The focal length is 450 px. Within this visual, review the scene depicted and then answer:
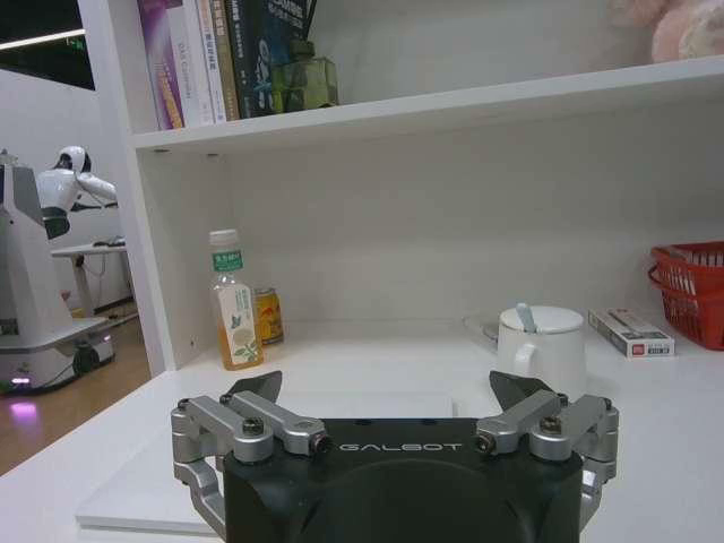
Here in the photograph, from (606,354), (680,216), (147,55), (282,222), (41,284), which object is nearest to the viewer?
(606,354)

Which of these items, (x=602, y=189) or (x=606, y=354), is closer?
(x=606, y=354)

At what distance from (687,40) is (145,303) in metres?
0.973

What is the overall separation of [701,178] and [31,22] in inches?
309.39

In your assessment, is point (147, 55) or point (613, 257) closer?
point (147, 55)

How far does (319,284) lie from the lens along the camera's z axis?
2.768ft

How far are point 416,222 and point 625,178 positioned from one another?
0.333 meters

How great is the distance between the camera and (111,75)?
1.929 ft

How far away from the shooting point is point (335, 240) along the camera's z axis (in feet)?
2.685

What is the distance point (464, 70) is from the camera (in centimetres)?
71.2

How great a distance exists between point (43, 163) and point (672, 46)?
4.488 m

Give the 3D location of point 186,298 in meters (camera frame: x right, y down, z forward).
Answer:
(-0.278, 0.035, 0.700)

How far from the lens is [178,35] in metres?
0.616

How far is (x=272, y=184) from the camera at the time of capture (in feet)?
2.700

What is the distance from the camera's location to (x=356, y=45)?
74.0 centimetres

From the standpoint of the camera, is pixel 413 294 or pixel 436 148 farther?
pixel 413 294

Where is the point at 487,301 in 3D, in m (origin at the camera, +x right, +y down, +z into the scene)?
(0.217, 0.045, 0.779)

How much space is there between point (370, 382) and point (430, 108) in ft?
1.130

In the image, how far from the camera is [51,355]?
8.150ft

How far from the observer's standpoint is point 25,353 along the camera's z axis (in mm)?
2413

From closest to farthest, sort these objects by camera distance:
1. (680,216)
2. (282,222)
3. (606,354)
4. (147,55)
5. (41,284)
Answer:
(606,354)
(147,55)
(680,216)
(282,222)
(41,284)

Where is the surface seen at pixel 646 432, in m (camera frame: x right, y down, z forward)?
(0.266, 0.147, 0.413)

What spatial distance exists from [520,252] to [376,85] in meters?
0.373
